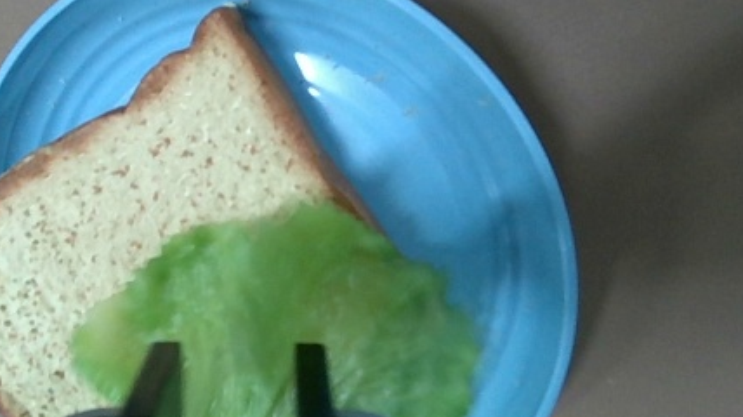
Measured against the green lettuce leaf seen at column 242, row 292, does the plate seen at column 412, row 115 sit left or right in the frame? right
To land on the plate seen at column 412, row 115, should the green lettuce leaf seen at column 242, row 292 move up or down on screen? up
Would the fingertips go beyond being level with the plate seen at column 412, row 115 if the gripper moved 20 mm the way it points? (Y/N) N
